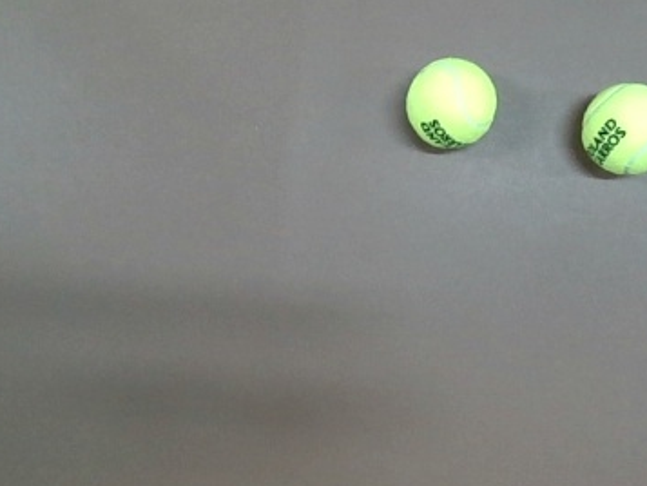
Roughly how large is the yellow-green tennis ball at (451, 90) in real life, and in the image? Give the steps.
Actual span ≈ 6.5 cm
Edges: (451, 58), (451, 147)
Span in the image = 147 − 58 = 89 px
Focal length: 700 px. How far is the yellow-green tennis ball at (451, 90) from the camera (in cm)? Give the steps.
Distance from the camera = focal length × actual span ÷ span in the image = 700 × 6.5 ÷ 89 = 51.1 cm
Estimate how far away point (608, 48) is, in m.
0.561
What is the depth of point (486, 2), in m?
0.560
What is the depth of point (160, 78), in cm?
57.1
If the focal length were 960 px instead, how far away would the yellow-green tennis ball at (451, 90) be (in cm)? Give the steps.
Distance from the camera = focal length × actual span ÷ span in the image = 960 × 6.5 ÷ 89 = 70.1 cm
